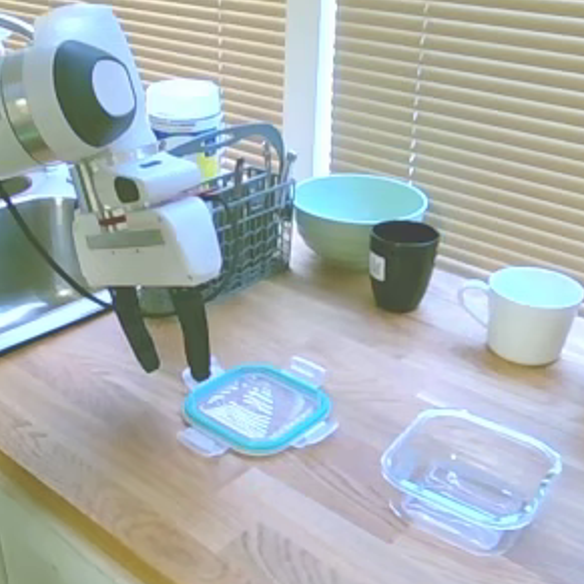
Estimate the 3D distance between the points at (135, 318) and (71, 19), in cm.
29.2
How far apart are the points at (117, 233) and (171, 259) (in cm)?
8.9
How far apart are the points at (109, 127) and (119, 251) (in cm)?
16.2
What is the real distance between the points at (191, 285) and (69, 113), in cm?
19.5
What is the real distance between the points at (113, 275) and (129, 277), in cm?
2.9
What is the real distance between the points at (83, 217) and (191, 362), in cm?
18.8
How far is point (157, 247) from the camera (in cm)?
70.8
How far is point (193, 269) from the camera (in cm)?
68.1
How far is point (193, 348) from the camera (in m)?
0.744
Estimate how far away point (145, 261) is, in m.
0.732
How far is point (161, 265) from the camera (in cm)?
71.4
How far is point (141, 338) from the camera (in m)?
0.814
